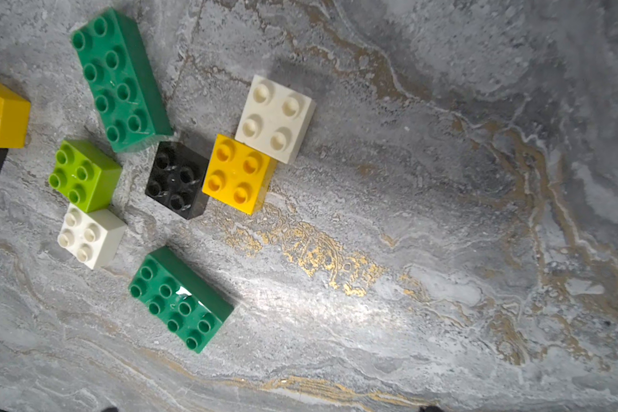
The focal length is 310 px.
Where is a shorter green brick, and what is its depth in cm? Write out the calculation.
Position in the image: (180, 298)
Edge pixels: (142, 265), (216, 332)
Apparent span = √((216 − 142)² + (332 − 265)²) = 100 px
Actual span ≈ 6.2 cm
Distance from the camera = focal length × actual span ÷ apparent span = 310 × 6.2 ÷ 100 = 19.2 cm
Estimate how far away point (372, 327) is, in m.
0.192
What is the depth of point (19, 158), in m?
0.232
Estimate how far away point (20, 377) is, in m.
0.293
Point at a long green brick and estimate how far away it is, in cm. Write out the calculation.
Position in the image: (107, 43)
Edge pixels: (91, 90), (151, 68)
Apparent span = √((151 − 91)² + (90 − 68)²) = 64 px
Actual span ≈ 3.6 cm
Distance from the camera = focal length × actual span ÷ apparent span = 310 × 3.6 ÷ 64 = 17.4 cm
